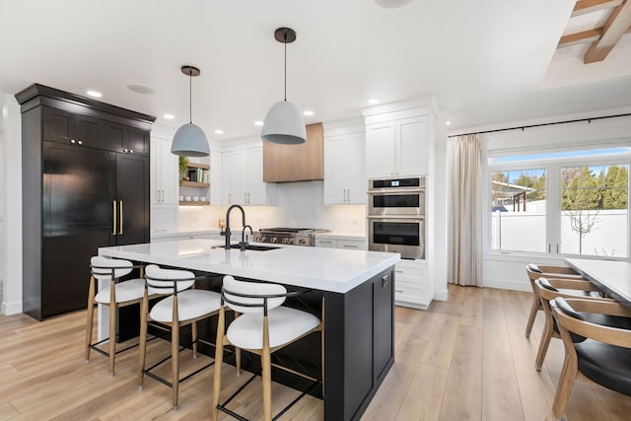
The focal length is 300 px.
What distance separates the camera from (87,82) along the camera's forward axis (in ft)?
11.0

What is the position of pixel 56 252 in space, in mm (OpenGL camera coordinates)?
(-3040, -498, -3557)

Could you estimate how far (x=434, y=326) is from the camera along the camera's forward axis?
3344 mm

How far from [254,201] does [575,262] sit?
15.4 feet

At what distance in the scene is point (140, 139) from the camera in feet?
14.8

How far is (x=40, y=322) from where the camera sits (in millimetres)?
3410

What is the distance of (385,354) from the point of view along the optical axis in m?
2.32

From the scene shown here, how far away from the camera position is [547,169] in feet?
15.5

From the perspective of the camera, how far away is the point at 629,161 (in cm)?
421

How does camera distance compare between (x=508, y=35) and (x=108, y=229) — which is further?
(x=108, y=229)

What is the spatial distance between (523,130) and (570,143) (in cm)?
65

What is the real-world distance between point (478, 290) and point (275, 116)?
14.2 feet

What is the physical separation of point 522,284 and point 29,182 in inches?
274

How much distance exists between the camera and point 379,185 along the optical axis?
416 centimetres

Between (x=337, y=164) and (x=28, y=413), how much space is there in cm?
413

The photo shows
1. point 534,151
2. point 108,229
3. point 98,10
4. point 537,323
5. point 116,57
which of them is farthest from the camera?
point 534,151

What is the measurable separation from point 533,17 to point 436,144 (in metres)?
2.31

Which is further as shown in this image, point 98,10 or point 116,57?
point 116,57

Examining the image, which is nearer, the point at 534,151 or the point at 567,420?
the point at 567,420

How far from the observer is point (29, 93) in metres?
3.48

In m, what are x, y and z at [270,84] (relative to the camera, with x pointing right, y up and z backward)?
(-0.50, 1.42, -3.41)

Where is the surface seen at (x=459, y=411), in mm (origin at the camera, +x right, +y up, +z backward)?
(921, -1283, -1932)

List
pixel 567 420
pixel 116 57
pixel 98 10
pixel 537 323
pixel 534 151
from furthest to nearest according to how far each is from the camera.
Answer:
1. pixel 534 151
2. pixel 537 323
3. pixel 116 57
4. pixel 98 10
5. pixel 567 420
